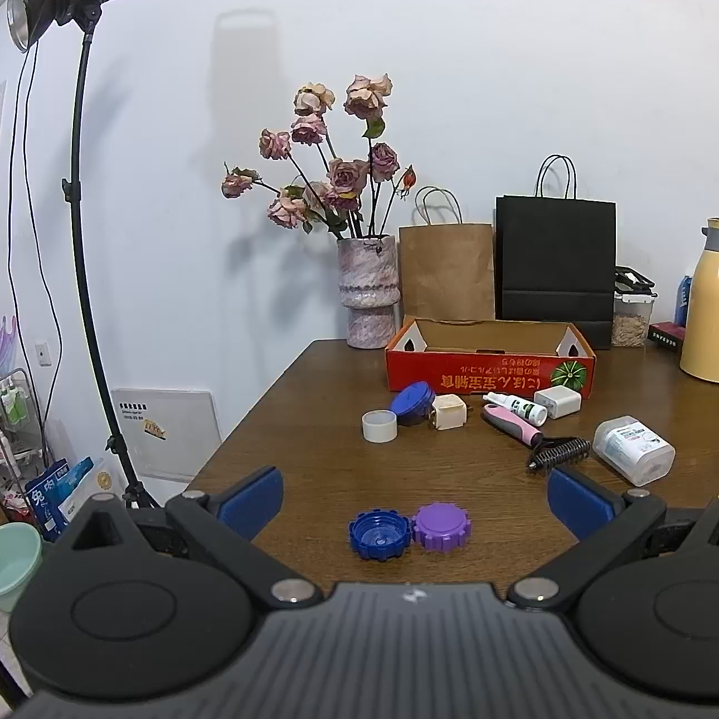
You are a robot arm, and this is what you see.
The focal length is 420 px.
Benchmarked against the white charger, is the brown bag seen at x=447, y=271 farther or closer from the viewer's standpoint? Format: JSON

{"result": "farther"}

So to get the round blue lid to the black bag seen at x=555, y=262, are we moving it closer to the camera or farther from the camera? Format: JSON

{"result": "farther"}

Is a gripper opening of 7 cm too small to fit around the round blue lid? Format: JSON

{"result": false}

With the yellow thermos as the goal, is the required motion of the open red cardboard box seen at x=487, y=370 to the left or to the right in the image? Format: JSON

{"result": "right"}

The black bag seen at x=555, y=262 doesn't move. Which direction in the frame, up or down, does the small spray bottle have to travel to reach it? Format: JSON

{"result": "up"}

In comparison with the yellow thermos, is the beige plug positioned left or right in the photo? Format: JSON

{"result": "left"}

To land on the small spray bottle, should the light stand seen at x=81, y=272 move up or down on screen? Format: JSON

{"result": "down"}

